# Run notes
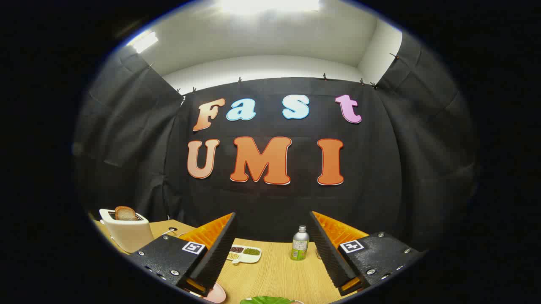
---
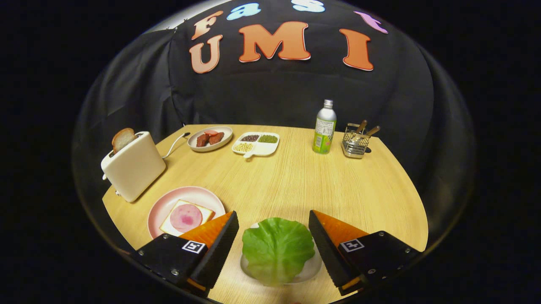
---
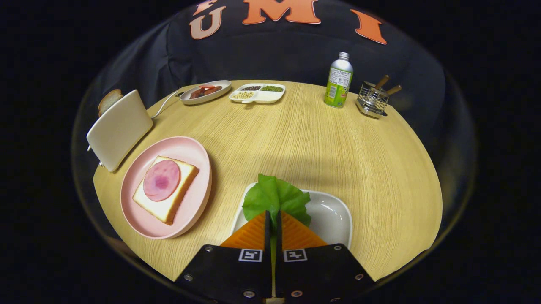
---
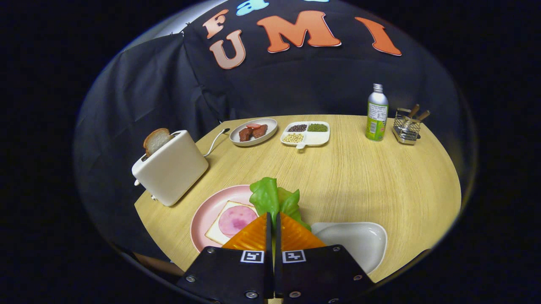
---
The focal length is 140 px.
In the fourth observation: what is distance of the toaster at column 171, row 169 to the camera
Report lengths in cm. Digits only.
29.3
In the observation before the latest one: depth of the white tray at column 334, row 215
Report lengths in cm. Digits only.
16.0
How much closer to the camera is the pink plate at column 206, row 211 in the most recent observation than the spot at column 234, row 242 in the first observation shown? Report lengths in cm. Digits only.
27.7
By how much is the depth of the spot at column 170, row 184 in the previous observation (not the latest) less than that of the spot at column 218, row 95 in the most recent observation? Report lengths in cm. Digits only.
74.4
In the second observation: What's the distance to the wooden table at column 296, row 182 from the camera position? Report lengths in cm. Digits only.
33.4
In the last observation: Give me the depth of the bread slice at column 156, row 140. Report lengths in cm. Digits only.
26.0
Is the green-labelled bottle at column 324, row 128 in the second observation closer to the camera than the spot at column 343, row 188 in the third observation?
No
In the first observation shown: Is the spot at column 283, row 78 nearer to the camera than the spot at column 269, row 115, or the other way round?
spot at column 269, row 115
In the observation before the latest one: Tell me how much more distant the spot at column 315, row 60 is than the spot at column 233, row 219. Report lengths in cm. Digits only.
26.9
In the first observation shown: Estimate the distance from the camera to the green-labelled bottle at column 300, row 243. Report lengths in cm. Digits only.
38.2
